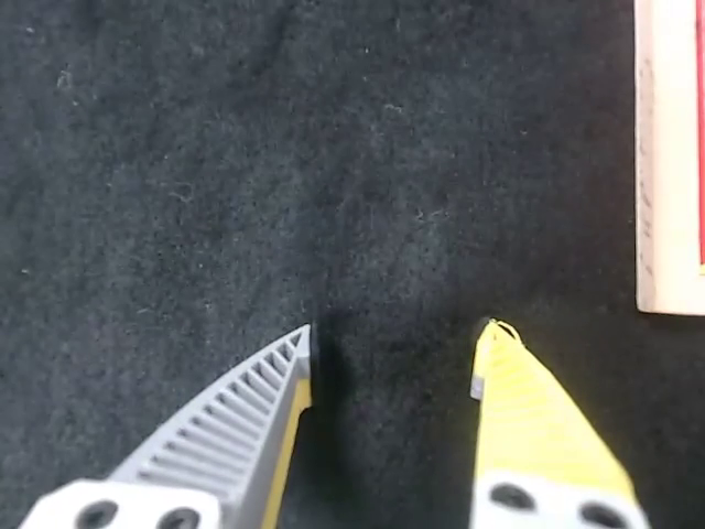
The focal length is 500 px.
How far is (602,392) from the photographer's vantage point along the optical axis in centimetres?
12.3

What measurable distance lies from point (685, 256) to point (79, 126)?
157 mm

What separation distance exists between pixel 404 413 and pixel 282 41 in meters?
0.101

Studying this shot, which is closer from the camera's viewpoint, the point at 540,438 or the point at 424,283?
the point at 540,438

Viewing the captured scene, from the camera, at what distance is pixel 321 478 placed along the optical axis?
12.6cm

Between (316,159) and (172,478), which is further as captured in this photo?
(316,159)

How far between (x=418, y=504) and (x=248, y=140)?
10.1cm

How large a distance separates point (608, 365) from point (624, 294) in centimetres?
1.8

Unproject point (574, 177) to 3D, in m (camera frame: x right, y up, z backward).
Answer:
(0.059, 0.020, -0.126)

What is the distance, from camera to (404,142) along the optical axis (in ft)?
0.421

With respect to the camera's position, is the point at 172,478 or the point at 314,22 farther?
the point at 314,22

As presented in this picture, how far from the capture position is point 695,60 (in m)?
0.121

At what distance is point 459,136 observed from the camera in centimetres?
12.8

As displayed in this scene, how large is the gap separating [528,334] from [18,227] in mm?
135

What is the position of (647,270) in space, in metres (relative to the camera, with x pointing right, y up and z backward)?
(0.075, -0.003, -0.123)

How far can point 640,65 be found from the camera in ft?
0.407

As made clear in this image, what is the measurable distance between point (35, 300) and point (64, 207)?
1.00 inches

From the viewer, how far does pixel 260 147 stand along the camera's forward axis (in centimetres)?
13.0

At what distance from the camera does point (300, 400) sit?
0.110 metres

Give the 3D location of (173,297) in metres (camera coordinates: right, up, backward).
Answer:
(-0.043, -0.010, -0.130)

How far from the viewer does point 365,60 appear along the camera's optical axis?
0.428ft
